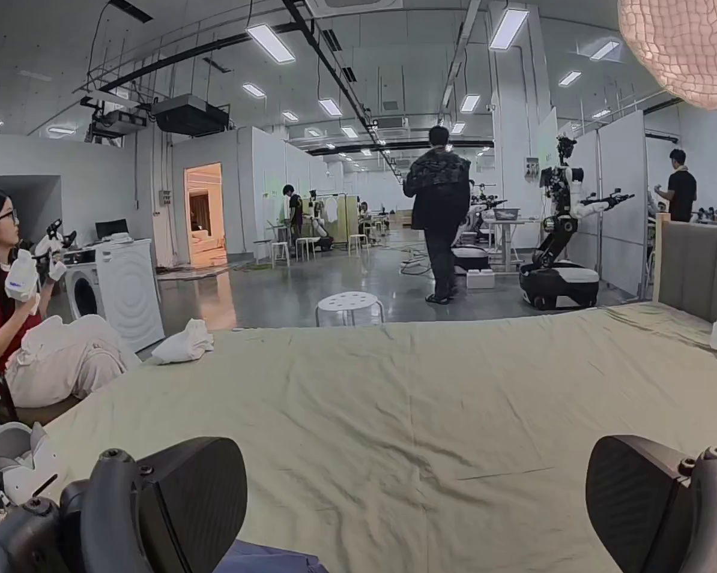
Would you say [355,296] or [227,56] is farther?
[227,56]

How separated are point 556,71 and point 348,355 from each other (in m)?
8.225

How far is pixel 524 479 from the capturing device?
0.426m

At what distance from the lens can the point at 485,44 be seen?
5.367m

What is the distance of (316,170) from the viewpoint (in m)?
7.922

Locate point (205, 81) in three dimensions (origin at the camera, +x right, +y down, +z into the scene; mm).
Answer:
(-3509, -4349, 6152)

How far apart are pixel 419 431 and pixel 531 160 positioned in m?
6.186

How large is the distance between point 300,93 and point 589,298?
7426 mm

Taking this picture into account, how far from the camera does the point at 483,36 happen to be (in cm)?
531.1

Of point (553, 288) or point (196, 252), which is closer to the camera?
point (553, 288)

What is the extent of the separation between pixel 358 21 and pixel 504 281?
5.975m

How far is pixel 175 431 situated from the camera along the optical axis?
25.34 inches

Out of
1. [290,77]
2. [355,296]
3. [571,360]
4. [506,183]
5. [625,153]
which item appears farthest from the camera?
[290,77]

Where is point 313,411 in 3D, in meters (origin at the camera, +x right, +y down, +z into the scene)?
(-0.102, 0.269, 0.705)

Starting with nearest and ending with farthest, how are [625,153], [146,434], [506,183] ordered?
1. [146,434]
2. [625,153]
3. [506,183]

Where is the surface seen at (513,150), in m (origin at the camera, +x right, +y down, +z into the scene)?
(2.782, -2.518, 5.452)

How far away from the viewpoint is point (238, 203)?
23.085 ft

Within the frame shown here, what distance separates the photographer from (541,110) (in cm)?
515.3

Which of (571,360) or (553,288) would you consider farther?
(553,288)

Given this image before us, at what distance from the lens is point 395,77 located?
7.248 metres

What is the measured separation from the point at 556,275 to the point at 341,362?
7.587 ft

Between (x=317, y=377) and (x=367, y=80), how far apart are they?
838.9cm

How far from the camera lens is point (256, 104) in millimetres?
7125
